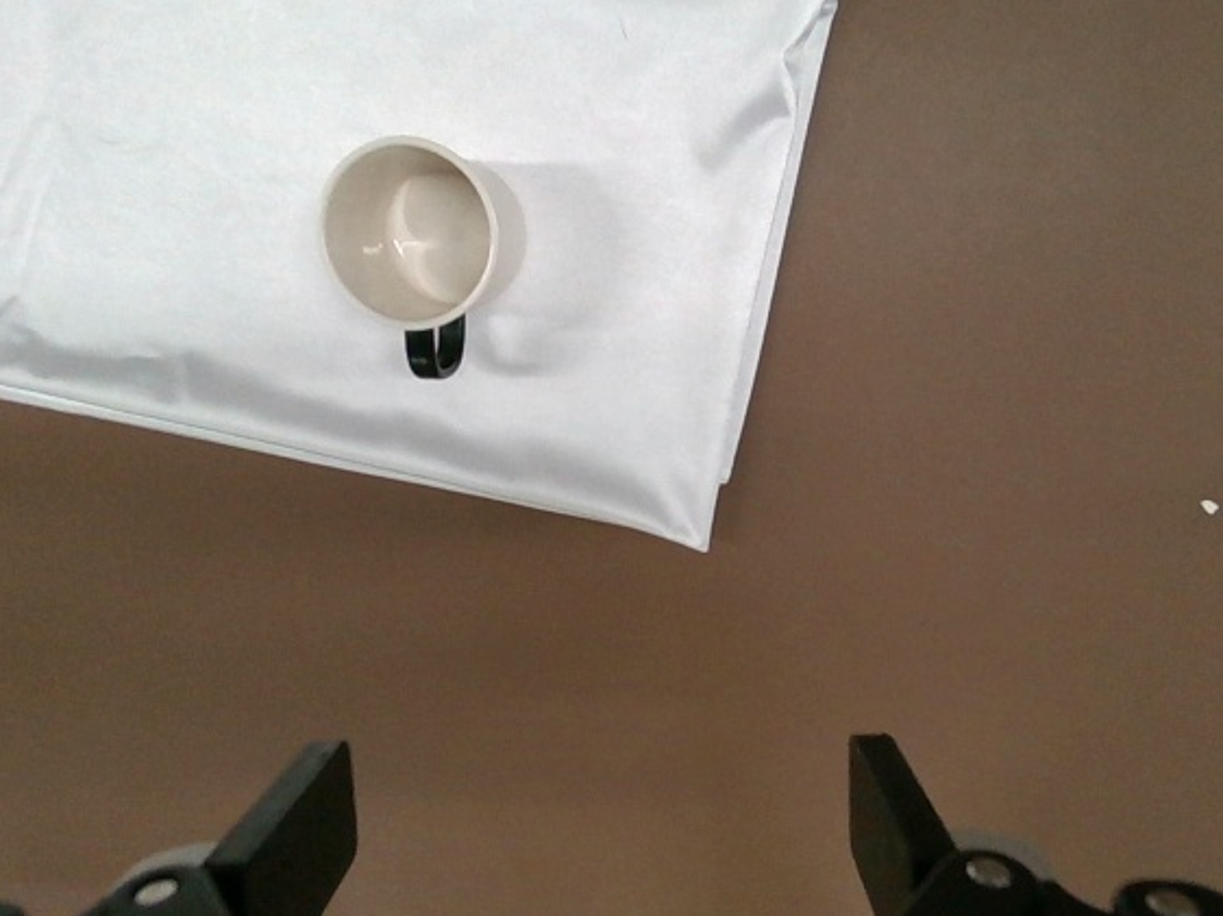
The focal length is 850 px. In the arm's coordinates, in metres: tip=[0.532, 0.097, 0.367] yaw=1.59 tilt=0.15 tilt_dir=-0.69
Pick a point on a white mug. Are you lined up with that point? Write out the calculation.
White mug: pixel (410, 229)
Where the gripper would land: (693, 406)
Offset right in the image ~ -0.172 m
Offset up in the image ~ 0.107 m
Image right, in the arm's axes = (cos(yaw), sin(yaw)) = (cos(1.59), sin(1.59)) = (-0.019, 1.000)
Image up, in the arm's axes = (-sin(yaw), cos(yaw)) = (-1.000, -0.019)
Move = offset right * image right + offset up * image up = -0.172 * (-0.019, 1.000) + 0.107 * (-1.000, -0.019) = (-0.104, -0.174) m
New position = tip + move = (0.532, 0.097) + (-0.104, -0.174) = (0.428, -0.077) m
Length of the move = sqrt((-0.104)**2 + (-0.174)**2) = 0.203 m
Lined up (within 0.02 m)? 0.203 >= 0.02, so no
